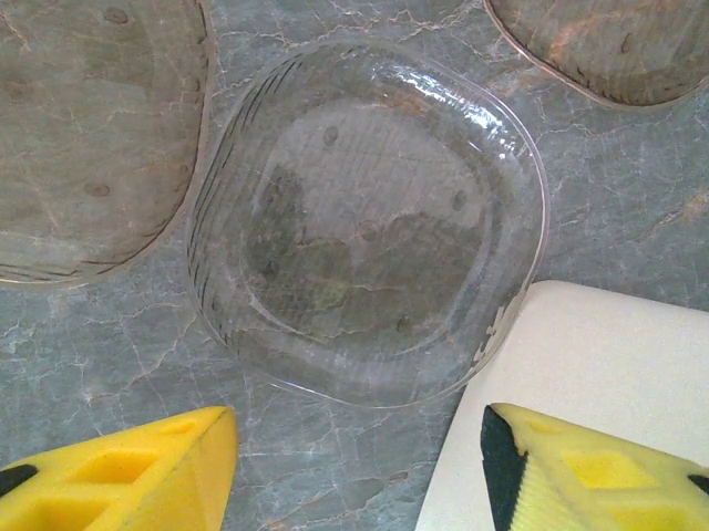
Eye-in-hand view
- Not the pixel distance, the real one: how far is the surface at [431, 117] from the surface at [594, 127]?
- 0.083 metres
- How far apart are the surface at [687, 60] and the surface at [73, 339] in real space, point to point?
- 0.312 metres
- what is distance of the surface at [73, 339] to the camera
- 0.179 metres
- Can you tell how far the surface at [594, 127] is from the camera?
- 0.209 metres
